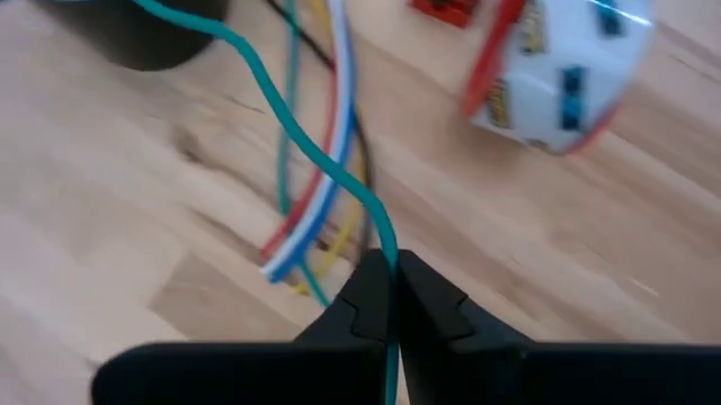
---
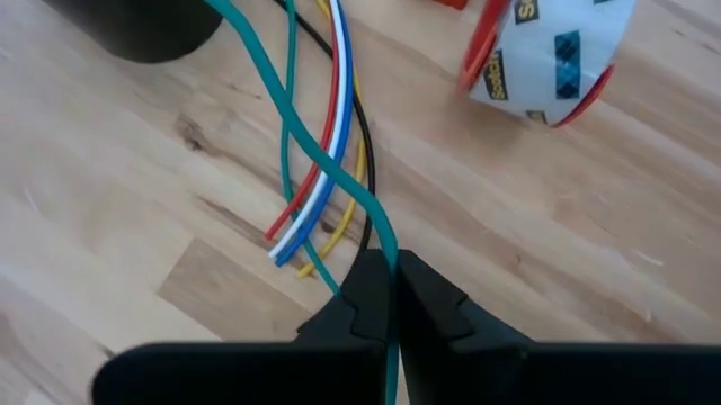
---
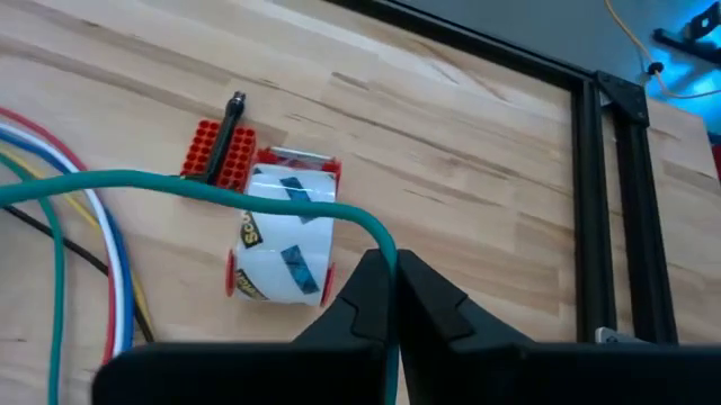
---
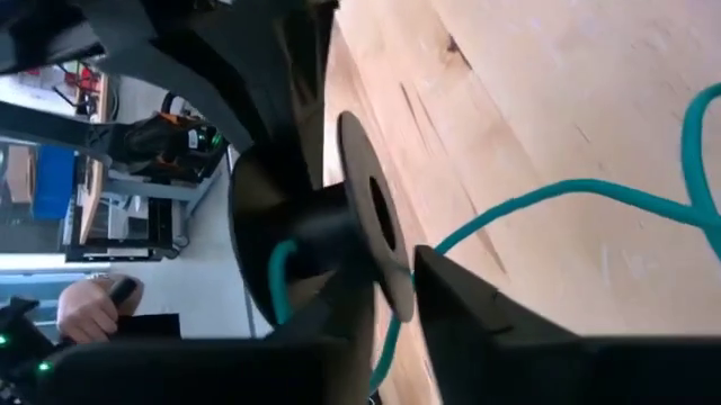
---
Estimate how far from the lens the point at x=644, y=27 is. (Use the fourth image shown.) 16.9 centimeters.
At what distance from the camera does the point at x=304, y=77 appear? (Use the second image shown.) Depth: 24.9 centimeters.
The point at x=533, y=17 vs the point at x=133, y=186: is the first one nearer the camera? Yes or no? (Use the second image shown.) yes
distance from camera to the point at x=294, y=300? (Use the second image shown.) Roughly 23.4 centimeters from the viewpoint.
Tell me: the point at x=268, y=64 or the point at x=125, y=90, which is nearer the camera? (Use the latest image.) It's the point at x=268, y=64.
